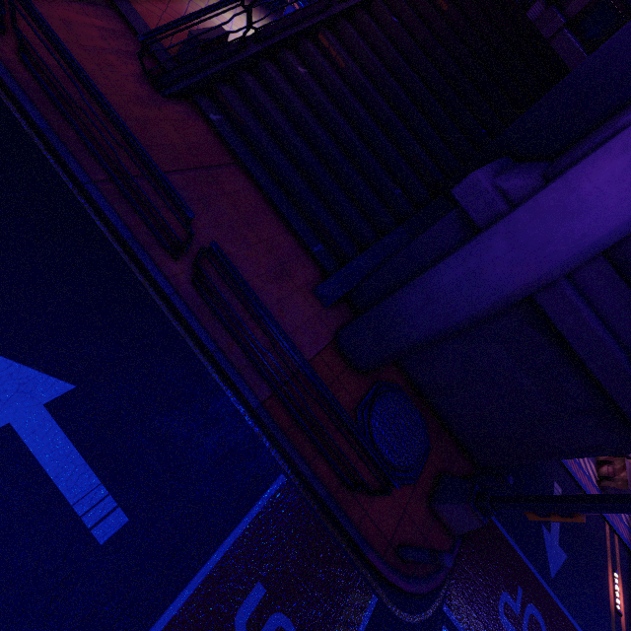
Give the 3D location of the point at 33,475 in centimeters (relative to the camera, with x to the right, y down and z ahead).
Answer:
(-342, 194, 381)

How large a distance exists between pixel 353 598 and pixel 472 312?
5.08 meters

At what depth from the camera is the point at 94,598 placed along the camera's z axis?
3654 millimetres

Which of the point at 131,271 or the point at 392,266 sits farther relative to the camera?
the point at 392,266

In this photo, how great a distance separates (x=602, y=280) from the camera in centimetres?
509

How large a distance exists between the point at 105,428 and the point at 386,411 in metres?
5.24

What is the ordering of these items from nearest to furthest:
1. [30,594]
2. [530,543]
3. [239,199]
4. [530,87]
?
[30,594] → [239,199] → [530,543] → [530,87]

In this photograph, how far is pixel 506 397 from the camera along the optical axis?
22.0 ft

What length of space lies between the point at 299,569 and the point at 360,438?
228 centimetres

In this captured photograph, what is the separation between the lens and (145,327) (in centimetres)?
527

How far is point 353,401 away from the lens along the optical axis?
6738 millimetres

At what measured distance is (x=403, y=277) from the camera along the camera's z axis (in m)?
6.86

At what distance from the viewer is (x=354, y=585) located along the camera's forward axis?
5301 mm

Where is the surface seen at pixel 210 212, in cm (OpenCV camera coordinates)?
(-228, -224, 685)

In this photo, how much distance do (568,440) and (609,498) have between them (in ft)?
5.53

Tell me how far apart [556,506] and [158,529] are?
620 cm

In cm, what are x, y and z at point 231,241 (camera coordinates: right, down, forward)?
(-182, -161, 682)

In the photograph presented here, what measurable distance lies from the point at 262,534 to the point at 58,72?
30.8 ft

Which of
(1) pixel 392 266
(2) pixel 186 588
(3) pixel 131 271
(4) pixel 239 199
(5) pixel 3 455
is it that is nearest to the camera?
(5) pixel 3 455

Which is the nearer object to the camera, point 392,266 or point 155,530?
point 155,530

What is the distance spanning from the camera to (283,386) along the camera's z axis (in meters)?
5.61

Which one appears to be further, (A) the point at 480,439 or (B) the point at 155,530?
(A) the point at 480,439

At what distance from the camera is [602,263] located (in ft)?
16.7
